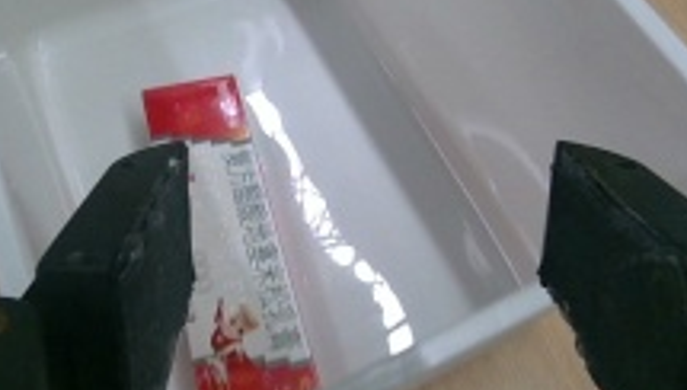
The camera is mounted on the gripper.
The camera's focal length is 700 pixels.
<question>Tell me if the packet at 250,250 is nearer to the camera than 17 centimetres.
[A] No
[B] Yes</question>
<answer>[A]</answer>
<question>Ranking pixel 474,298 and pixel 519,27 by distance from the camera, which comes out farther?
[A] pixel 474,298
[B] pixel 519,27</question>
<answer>[A]</answer>
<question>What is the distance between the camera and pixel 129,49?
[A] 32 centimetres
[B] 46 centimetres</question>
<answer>[A]</answer>
